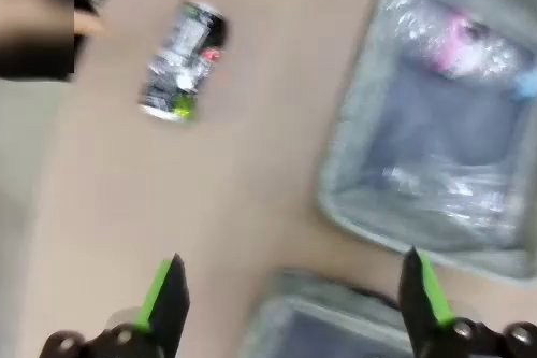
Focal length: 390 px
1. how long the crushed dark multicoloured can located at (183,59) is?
~112 mm.
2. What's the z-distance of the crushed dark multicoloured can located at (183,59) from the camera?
~342 mm.
